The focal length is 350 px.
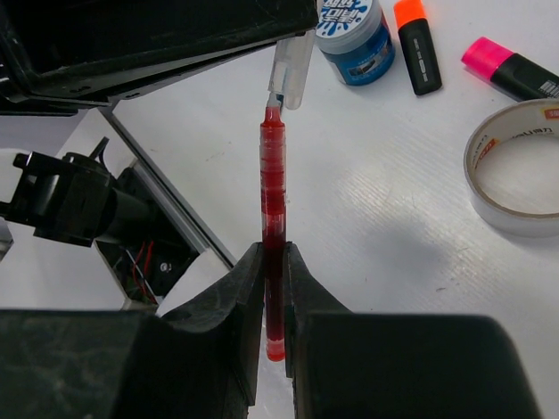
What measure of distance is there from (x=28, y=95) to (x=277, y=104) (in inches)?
2.89

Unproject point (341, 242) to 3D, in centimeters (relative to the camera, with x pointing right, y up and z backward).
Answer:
(5.6, -2.9, -31.4)

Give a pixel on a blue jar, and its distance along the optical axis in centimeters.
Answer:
[354,33], 29.2 centimeters

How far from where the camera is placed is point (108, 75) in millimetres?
92

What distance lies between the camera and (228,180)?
1.332 ft

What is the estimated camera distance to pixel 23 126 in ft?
1.876

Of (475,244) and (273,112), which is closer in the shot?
(273,112)

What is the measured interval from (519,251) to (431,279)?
63mm

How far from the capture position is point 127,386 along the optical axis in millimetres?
31

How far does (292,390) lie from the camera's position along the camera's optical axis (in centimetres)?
3.0

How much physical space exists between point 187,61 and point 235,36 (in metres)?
0.016

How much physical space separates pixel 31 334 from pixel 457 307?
0.275m

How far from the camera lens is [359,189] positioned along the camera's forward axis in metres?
0.320

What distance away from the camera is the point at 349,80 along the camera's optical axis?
0.347m

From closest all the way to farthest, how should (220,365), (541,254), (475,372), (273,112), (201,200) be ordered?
(475,372)
(220,365)
(273,112)
(541,254)
(201,200)

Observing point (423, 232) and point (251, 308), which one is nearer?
point (251, 308)

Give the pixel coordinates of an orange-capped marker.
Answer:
(416, 41)

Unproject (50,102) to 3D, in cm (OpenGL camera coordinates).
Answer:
(-6.8, 3.2, -10.5)

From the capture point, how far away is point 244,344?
6.9cm
